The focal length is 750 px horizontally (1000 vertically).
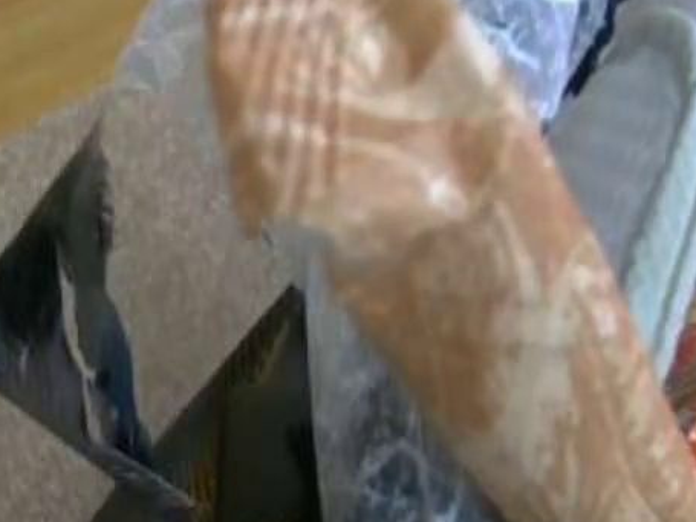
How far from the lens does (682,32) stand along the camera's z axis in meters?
0.149

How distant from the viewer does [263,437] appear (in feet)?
0.402

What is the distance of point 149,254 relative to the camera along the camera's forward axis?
1.318 ft

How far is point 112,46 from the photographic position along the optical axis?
0.428 metres

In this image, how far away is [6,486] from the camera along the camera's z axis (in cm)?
33.6

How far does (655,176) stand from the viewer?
0.139 m

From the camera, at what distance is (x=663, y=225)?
0.443 ft
